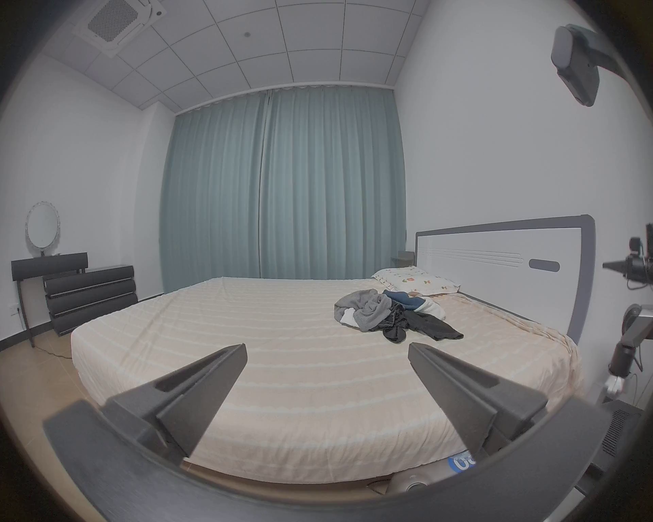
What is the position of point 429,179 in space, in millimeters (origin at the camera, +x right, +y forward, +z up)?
(913, 1338, 713)

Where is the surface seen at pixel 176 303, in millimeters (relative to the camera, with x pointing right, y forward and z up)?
(-865, 817, -249)

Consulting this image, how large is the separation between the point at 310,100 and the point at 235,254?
2.187m

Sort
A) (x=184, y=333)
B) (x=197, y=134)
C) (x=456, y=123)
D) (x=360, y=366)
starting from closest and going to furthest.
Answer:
(x=360, y=366) → (x=184, y=333) → (x=456, y=123) → (x=197, y=134)

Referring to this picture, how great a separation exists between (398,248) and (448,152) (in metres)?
1.162

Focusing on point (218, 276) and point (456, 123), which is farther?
point (218, 276)

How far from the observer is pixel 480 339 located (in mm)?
471

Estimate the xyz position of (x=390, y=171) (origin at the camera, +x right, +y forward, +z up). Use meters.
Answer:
(0.757, 1.871, 1.054)

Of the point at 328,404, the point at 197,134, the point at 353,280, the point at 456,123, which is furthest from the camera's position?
the point at 197,134

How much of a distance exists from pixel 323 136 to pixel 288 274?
5.549 ft

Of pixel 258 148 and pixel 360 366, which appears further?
pixel 258 148

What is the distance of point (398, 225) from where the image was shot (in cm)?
193.8

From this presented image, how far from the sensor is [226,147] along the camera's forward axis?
184.6 cm

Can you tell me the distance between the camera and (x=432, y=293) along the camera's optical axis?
1012mm

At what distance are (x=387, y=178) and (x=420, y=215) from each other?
63.5 cm

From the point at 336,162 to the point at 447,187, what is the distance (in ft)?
4.062

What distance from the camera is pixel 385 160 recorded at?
185.9 cm

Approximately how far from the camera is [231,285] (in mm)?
1352

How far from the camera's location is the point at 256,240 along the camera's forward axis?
1.947 meters

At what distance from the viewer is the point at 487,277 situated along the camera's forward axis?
0.744 m

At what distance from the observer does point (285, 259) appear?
1.969 metres

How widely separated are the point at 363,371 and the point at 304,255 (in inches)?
63.69
